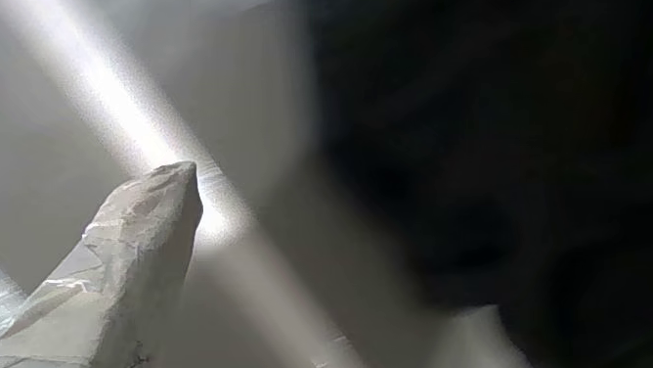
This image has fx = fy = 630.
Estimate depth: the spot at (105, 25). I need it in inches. about 6.9 inches
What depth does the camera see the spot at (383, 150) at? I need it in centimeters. about 19.3 centimeters
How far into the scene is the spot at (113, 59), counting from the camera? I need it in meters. about 0.177 meters
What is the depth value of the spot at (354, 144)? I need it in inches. about 7.6 inches
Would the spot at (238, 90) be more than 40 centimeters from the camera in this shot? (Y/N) N
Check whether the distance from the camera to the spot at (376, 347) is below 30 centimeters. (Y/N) Y
